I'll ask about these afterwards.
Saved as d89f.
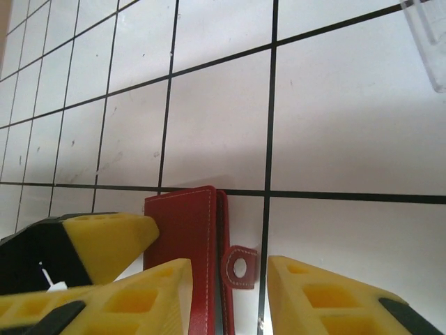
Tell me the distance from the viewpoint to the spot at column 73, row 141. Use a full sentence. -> Along the camera's viewing axis, the spot at column 73, row 141 is 331 mm out.
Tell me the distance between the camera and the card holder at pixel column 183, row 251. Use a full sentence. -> The distance between the lens and the card holder at pixel column 183, row 251 is 184 mm.
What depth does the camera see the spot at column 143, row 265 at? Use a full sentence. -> From the viewpoint of this photo, the spot at column 143, row 265 is 208 mm away.
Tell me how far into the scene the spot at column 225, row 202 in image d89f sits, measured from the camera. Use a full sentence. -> From the lens, the spot at column 225, row 202 in image d89f is about 187 mm away.
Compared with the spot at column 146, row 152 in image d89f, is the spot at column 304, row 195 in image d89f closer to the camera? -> yes
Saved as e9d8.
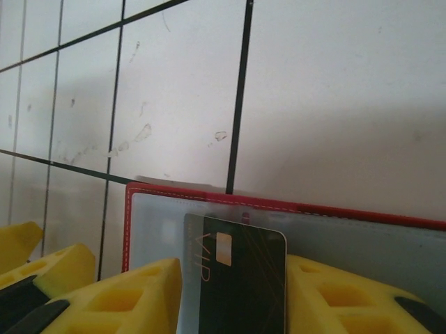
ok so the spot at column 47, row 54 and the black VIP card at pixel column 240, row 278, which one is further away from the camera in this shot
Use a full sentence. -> Of the spot at column 47, row 54 and the black VIP card at pixel column 240, row 278, the camera is farther from the spot at column 47, row 54.
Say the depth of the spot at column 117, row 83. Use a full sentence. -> Relative to the camera, the spot at column 117, row 83 sits at a depth of 176 mm.
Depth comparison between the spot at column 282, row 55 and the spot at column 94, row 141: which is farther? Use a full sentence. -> As for the spot at column 282, row 55 and the spot at column 94, row 141, the farther away is the spot at column 94, row 141.
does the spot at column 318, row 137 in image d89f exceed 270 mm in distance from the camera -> no
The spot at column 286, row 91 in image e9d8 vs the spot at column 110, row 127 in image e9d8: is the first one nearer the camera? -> yes
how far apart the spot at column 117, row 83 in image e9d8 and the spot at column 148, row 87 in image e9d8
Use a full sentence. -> The spot at column 148, row 87 in image e9d8 lies at a distance from the spot at column 117, row 83 in image e9d8 of about 33 mm.
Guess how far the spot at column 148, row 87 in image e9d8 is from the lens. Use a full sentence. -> The z-distance from the camera to the spot at column 148, row 87 in image e9d8 is 157 mm.
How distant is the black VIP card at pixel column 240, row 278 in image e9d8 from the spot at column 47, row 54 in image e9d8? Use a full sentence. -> The distance of the spot at column 47, row 54 in image e9d8 from the black VIP card at pixel column 240, row 278 in image e9d8 is about 273 mm.
